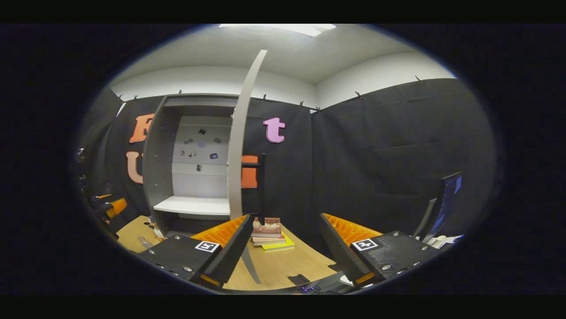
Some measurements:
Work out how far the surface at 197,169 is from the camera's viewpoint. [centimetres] 76.0
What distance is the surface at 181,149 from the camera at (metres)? 0.714
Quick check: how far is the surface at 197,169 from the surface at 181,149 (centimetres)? 18.6
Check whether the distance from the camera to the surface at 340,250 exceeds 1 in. Yes
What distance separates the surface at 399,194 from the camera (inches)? 23.9
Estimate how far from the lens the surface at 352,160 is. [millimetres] 930
